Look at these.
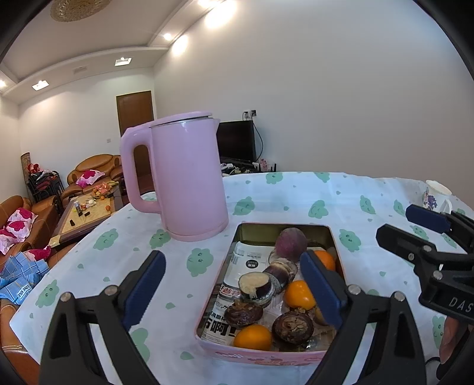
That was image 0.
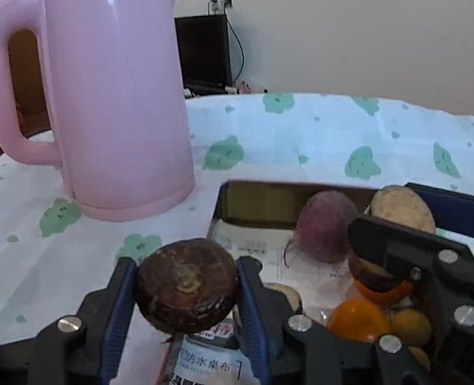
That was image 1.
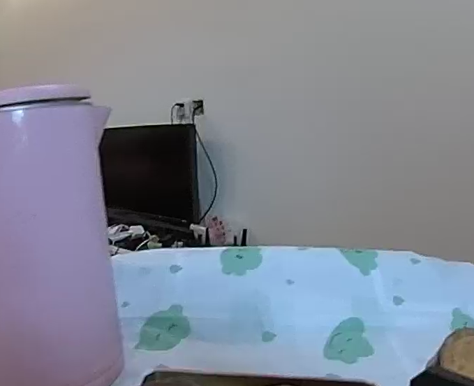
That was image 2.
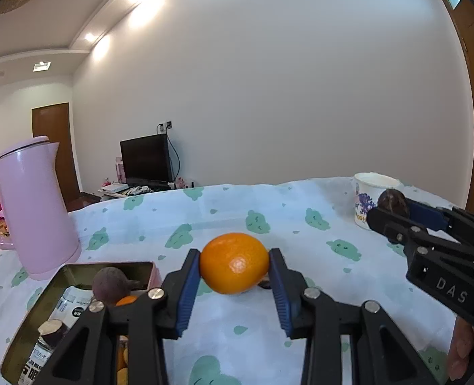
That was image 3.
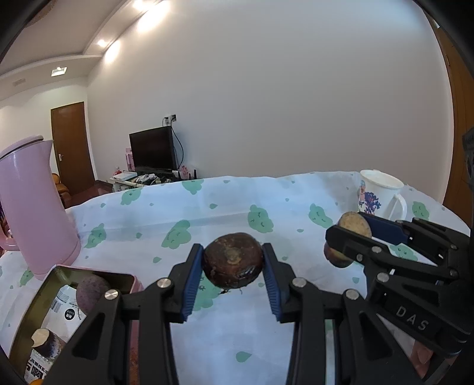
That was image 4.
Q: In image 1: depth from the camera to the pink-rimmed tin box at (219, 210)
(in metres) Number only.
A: 0.246
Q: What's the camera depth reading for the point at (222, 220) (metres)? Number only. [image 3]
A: 0.390
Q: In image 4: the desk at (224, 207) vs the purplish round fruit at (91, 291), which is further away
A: desk
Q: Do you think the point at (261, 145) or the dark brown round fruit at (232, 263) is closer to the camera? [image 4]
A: dark brown round fruit at (232, 263)
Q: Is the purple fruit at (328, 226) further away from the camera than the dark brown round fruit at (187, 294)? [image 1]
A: yes
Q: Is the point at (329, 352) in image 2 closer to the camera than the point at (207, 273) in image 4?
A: no
